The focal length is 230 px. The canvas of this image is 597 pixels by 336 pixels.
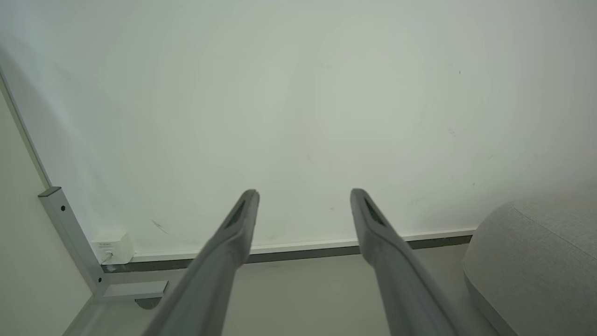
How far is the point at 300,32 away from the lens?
0.54m

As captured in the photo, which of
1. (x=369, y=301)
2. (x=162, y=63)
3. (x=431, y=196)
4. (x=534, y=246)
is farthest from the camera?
(x=431, y=196)

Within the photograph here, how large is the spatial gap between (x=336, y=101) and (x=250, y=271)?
23.61 inches

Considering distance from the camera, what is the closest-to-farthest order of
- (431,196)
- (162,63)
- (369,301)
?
(162,63), (369,301), (431,196)

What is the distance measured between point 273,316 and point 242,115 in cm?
54.8

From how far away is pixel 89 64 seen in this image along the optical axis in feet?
1.70

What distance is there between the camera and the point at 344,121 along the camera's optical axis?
2.055 ft

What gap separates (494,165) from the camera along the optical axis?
28.54 inches

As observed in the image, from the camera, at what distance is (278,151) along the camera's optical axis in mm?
640

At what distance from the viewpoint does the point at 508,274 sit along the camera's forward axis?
45.7 cm

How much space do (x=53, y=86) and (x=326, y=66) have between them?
0.67 m

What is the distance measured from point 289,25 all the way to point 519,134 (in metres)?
0.77

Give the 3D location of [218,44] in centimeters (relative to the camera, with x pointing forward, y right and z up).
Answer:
(53.3, -18.5, 28.7)

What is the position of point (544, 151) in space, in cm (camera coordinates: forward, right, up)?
(72.3, 82.7, 5.7)

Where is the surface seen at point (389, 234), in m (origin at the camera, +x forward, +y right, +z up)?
(0.076, 0.031, -0.023)

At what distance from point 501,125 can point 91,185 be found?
1217 mm

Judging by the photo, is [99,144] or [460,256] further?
[460,256]

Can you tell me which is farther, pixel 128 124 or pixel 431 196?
pixel 431 196

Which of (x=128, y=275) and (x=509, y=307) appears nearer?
(x=509, y=307)

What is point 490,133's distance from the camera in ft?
2.23

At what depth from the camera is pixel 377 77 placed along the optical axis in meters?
0.59

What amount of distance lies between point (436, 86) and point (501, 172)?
408mm

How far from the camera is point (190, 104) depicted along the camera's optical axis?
22.62 inches
